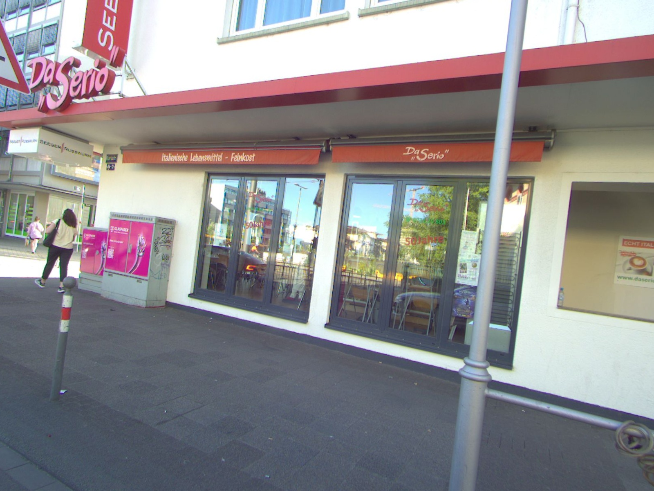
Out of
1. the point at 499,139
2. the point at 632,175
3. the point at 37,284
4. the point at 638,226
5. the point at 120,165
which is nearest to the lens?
the point at 499,139

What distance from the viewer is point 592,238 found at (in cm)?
671

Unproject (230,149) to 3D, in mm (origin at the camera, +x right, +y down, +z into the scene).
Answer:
(-1724, -1641, 7107)

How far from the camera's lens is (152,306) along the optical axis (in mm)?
7690

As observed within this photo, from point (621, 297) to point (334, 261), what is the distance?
447 centimetres

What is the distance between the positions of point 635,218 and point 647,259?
0.63m

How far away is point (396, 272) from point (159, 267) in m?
4.66

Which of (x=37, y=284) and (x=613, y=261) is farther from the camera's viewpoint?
(x=37, y=284)

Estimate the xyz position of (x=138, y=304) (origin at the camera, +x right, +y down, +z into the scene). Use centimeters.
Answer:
(-369, 110, 766)

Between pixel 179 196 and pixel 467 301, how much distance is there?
19.0 ft

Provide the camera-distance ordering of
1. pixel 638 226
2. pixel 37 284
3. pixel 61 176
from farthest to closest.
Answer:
pixel 61 176 > pixel 37 284 > pixel 638 226

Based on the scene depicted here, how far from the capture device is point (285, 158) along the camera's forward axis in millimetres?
6545

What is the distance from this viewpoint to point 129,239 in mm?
7919

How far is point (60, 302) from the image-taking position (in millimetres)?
7182

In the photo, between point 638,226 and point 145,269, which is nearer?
point 638,226

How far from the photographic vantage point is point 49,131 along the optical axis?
27.7 feet

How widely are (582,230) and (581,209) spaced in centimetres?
32

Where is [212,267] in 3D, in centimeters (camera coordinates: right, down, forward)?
(-262, 48, 907)

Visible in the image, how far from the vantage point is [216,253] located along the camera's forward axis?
33.3 ft

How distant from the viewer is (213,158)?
285 inches

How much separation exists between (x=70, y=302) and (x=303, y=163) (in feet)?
16.7

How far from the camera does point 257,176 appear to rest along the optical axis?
7300 mm

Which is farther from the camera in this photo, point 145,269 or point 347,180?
point 145,269
